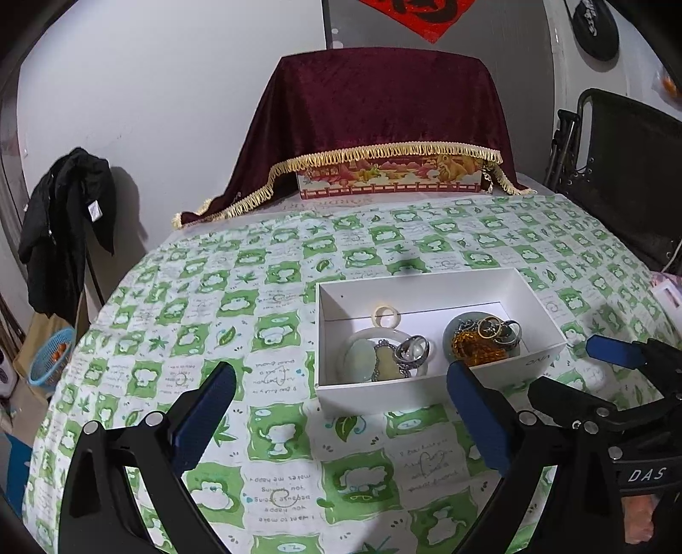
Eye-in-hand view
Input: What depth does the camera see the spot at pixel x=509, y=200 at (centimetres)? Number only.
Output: 43.2
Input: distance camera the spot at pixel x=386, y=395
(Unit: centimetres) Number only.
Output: 14.8
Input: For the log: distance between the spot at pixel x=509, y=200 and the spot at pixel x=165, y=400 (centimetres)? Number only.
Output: 62.2
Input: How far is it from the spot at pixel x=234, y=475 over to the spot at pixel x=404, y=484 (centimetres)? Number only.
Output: 10.9
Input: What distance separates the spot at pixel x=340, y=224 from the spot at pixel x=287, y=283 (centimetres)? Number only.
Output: 14.4
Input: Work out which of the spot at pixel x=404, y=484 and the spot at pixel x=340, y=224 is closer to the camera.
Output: spot at pixel x=404, y=484
